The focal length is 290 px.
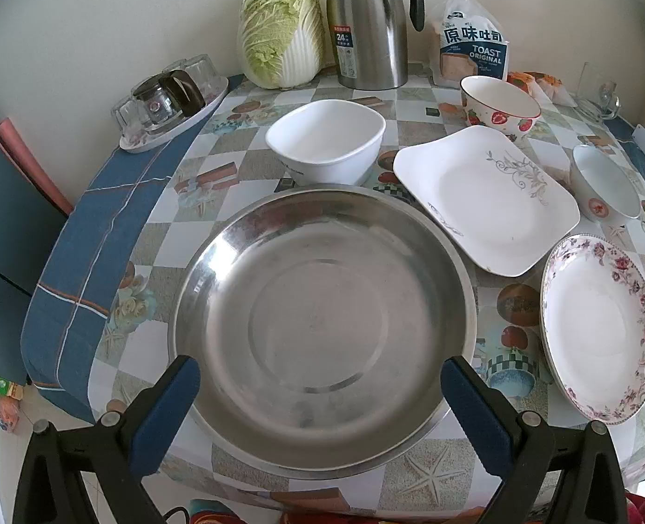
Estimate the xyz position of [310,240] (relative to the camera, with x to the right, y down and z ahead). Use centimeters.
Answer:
(-1.1, -2.0, 26.7)

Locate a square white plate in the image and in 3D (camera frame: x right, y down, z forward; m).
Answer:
(487, 198), at (0.170, -0.067, 0.254)

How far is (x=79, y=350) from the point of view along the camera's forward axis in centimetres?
24.4

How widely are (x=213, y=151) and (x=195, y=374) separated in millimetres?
369

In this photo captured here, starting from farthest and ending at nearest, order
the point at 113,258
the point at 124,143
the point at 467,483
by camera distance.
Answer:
the point at 124,143, the point at 113,258, the point at 467,483

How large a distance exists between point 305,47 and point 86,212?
1.573ft

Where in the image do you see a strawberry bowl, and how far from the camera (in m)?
(499, 103), 0.303 m

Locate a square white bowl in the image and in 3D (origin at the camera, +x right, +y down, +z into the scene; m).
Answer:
(327, 140), at (0.006, -0.144, 0.319)

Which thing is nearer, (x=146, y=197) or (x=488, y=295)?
(x=488, y=295)

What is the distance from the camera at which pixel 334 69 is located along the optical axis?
48.4cm

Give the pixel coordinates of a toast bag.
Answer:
[473, 45]

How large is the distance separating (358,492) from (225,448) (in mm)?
98

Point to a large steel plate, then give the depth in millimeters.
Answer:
(322,324), 222 millimeters

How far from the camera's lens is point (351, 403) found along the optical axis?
187 millimetres

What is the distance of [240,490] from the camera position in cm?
16.2

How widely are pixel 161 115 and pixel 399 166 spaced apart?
17.51 inches

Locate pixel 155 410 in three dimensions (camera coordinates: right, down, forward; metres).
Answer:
(-0.049, 0.043, 0.065)

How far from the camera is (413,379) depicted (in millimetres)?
188

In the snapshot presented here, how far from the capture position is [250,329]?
22.9 centimetres

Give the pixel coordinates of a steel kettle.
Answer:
(366, 22)

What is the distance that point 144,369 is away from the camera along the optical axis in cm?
22.2

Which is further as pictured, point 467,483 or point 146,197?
point 146,197

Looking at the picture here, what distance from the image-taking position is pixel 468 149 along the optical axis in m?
0.281
